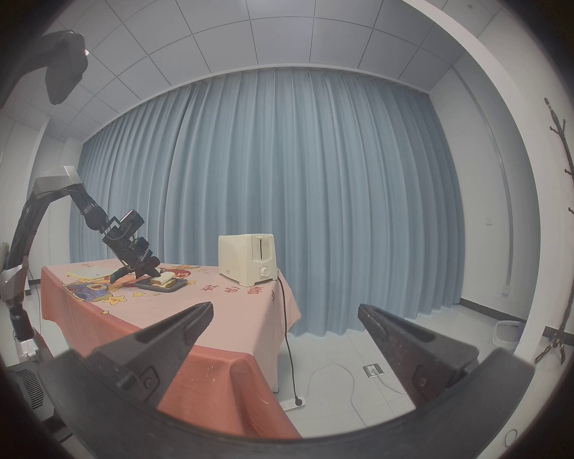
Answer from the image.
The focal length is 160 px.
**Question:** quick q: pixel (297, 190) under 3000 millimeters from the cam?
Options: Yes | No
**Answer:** Yes

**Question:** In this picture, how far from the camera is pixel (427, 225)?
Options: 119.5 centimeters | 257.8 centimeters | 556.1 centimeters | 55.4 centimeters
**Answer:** 119.5 centimeters

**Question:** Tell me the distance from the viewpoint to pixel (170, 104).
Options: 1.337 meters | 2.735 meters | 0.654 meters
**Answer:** 1.337 meters

